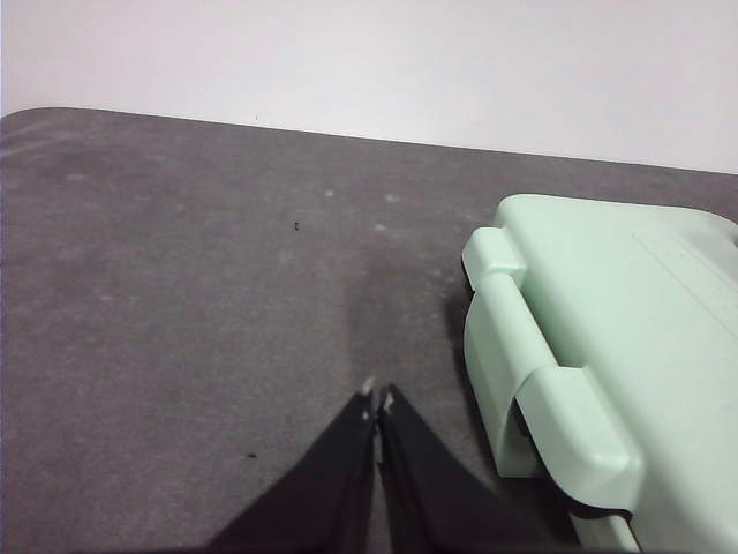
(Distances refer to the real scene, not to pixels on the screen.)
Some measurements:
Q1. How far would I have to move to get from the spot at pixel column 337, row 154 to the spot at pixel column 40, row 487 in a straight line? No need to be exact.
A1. 48 cm.

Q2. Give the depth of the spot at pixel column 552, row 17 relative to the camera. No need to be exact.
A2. 64 cm.

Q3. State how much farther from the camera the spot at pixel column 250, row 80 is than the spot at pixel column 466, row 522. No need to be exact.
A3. 59 cm.

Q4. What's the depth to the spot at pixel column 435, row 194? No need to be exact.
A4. 56 cm.

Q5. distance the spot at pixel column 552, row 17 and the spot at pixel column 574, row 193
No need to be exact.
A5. 22 cm.

